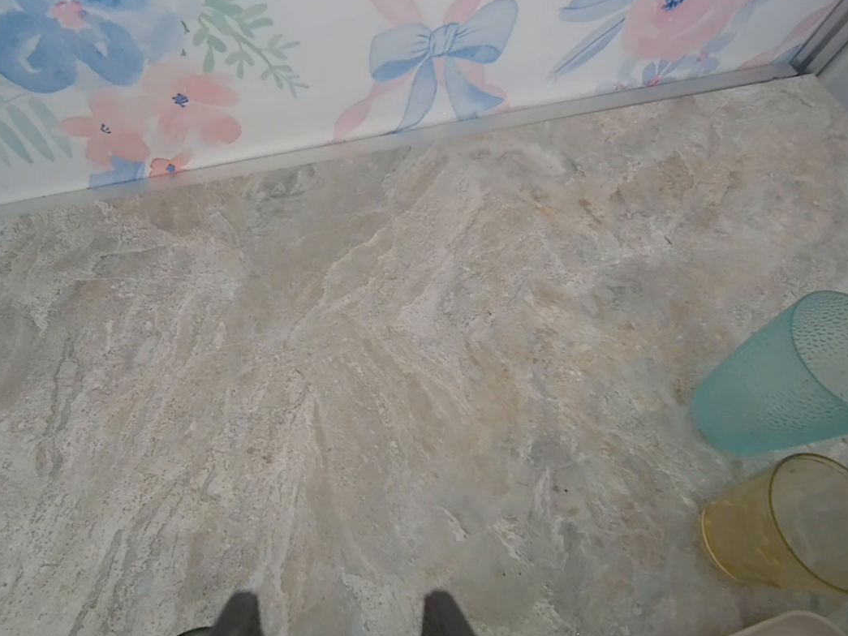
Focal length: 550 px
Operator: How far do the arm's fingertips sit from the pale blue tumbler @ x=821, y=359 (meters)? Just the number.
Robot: 0.371
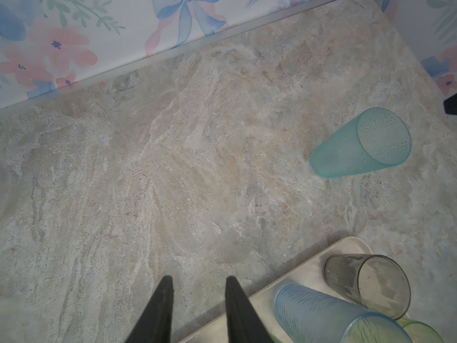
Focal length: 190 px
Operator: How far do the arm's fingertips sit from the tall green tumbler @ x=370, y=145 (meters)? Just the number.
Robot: 0.293
